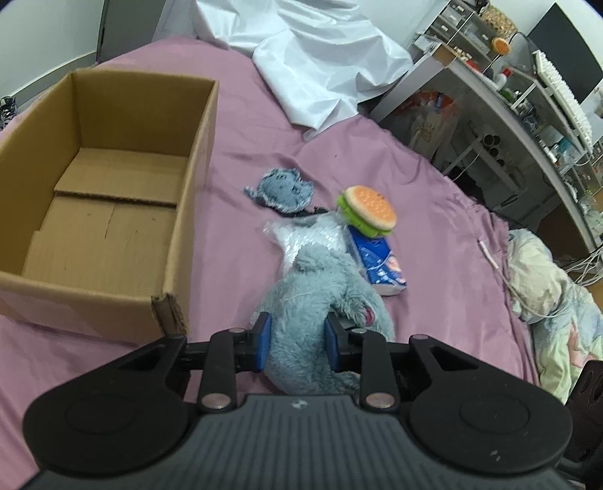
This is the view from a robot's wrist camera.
how far the spot at pixel [404, 326] from the spot at pixel [100, 62]
(in centimetres) Number only.
176.8

Of the spot at pixel [195, 338] and the spot at pixel [254, 434], which sits deeper in the scene?
spot at pixel [195, 338]

I want to know how far the spot at pixel [404, 326] is from the camera. (in centimetres) Number only.
26.6

Estimate depth: the spot at pixel [467, 323]. (in centimetres) Number only.
32.7

What distance is the spot at pixel [306, 316] from the camera at? (in centimetres) Number only.
14.2

Depth of the spot at pixel [464, 152] from the viewer? (in centimetres) Number only.
77.0

